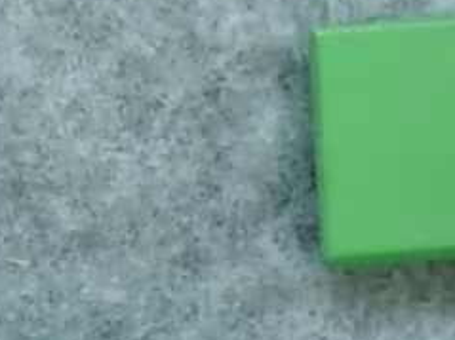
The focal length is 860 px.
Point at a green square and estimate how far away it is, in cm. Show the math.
Position in the image: (440, 166)
Edge pixels: (430, 20), (446, 257)
Apparent size = sqrt((446 - 430)^2 + (257 - 20)^2) = 238 px
Actual size: about 3.4 cm
Depth = focal length * actual size / apparent size = 860 * 3.4 / 238 = 12.3 cm
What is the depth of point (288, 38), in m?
0.134
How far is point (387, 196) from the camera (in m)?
0.122
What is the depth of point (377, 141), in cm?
12.3
